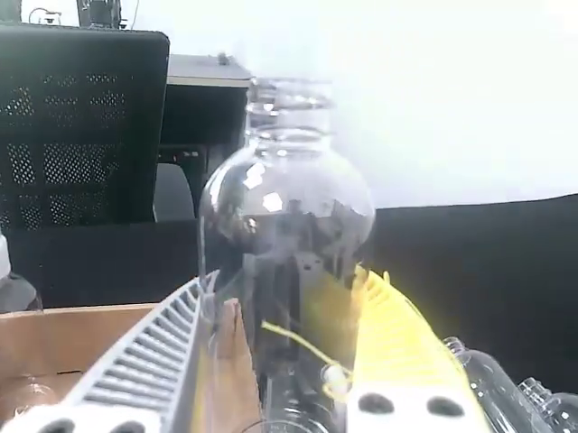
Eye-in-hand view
Prompt: What's the straight distance from the surface at (158, 289) over to the uncapped bottle at (287, 207) (centimetres)?
Response: 32.6 cm

Prompt: The uncapped bottle at (287, 207) is how far from the camera (centimetres)?
Response: 8.8 cm

Prompt: So how far away from us is the surface at (434, 263) in this picture (centimetres)?
Response: 47.7 cm

Prompt: Camera-wise, the surface at (219, 373) or the surface at (433, 280), which is closer?
Response: The surface at (219, 373)

